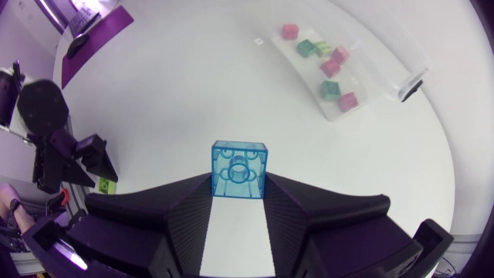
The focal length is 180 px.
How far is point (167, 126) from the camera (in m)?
0.296
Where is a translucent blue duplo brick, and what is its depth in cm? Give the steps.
Position in the image: (240, 170)
Edge pixels: (212, 168), (266, 171)
Size in the image = sqrt((266 - 212)**2 + (171 - 168)**2) = 54 px
True size ~ 3.1 cm
Distance from the camera = focal length * true size / size in the image = 180 * 3.1 / 54 = 10.3 cm
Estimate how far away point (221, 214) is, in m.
0.250
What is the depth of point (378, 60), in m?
0.343
